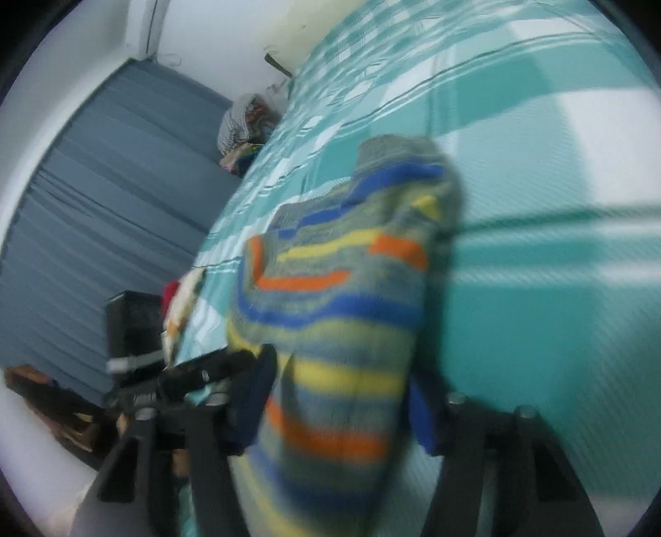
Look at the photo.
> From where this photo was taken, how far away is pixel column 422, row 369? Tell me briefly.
Looks like 8.8cm.
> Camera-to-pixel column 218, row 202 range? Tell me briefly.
175.7cm from the camera.
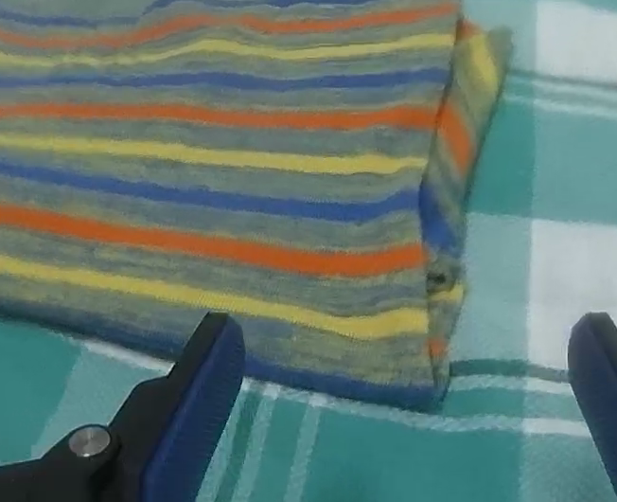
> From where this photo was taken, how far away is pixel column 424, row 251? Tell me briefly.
Looks like 23.0cm.
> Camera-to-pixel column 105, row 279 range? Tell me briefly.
23.9cm from the camera.
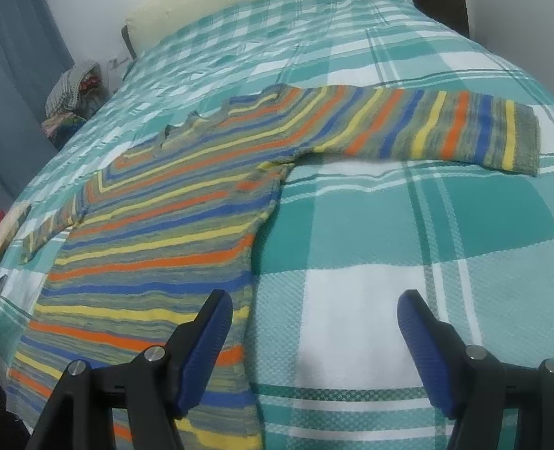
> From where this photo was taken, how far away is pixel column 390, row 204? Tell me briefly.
Looks like 19.5cm.
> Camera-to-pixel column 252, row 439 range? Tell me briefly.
12.5cm from the camera.
